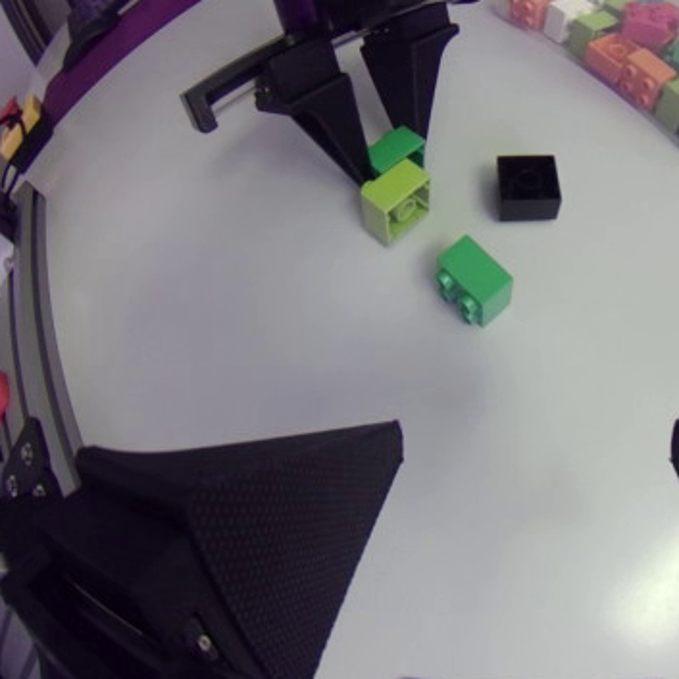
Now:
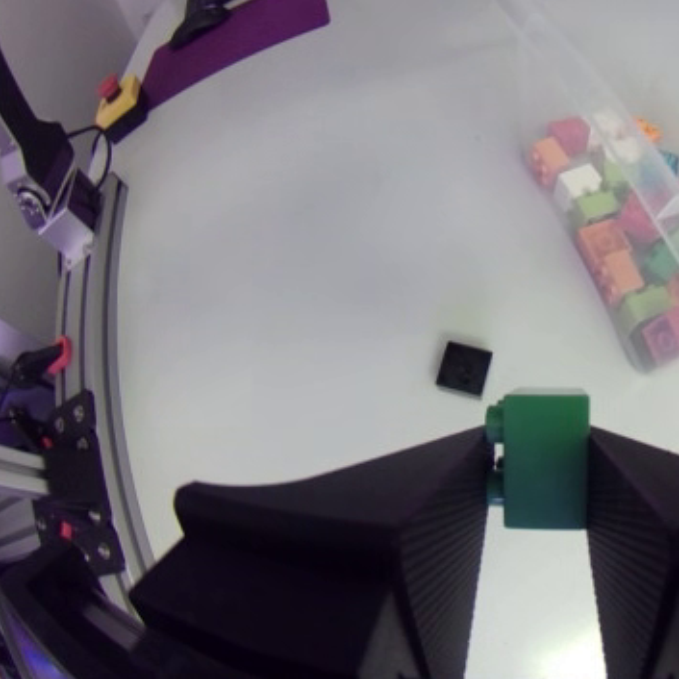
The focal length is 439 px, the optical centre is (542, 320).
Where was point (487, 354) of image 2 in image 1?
[549, 158]
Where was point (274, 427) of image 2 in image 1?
[290, 347]
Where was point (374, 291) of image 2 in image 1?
hidden
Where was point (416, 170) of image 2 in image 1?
hidden
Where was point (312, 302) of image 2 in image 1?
[304, 187]
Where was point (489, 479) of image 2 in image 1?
on the gripper
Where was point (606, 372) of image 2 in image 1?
[669, 167]
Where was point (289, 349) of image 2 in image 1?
[287, 245]
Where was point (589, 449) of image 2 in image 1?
on the gripper
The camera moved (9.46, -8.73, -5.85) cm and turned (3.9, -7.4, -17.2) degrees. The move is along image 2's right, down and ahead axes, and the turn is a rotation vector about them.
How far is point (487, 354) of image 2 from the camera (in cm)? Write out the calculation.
In image 1: (549, 158)
Lens distortion: too large to triangulate
Depth ≈ 29.3 cm
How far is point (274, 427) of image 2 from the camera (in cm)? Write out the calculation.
In image 1: (290, 347)
Lens distortion: too large to triangulate
Depth ≈ 27.4 cm
